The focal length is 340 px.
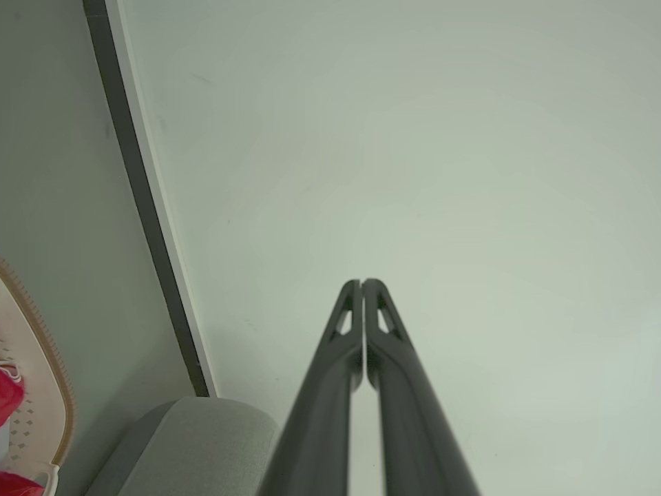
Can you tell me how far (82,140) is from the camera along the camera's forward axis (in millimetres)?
621

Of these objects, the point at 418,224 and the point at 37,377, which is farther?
the point at 418,224

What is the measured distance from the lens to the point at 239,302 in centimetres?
86.3

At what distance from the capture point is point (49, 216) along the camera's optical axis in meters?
0.557

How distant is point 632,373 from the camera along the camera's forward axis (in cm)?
82.2

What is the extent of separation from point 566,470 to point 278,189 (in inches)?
51.64

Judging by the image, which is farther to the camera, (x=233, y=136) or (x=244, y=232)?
(x=244, y=232)

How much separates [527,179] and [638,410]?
0.841m

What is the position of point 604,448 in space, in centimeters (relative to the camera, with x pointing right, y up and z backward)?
(88.8, -64.9, -95.7)

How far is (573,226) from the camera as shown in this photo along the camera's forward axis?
2.246 feet

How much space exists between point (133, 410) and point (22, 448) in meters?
0.381

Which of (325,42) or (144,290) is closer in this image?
(325,42)

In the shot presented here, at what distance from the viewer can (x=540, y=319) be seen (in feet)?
2.587

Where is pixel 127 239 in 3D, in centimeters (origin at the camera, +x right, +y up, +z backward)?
(-43.3, 1.8, -74.1)

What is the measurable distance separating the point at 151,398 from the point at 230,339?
22.5 cm

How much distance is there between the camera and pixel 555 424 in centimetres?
93.4

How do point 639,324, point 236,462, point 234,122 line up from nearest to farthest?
point 236,462, point 234,122, point 639,324

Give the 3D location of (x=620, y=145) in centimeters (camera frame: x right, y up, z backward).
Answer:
(56.8, 20.3, -60.7)

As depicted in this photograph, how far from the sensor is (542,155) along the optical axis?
634mm

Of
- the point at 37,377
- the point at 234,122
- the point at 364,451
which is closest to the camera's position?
the point at 37,377

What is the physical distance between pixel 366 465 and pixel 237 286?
73.8 centimetres

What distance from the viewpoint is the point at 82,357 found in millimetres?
617

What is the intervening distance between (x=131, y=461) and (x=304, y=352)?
441mm
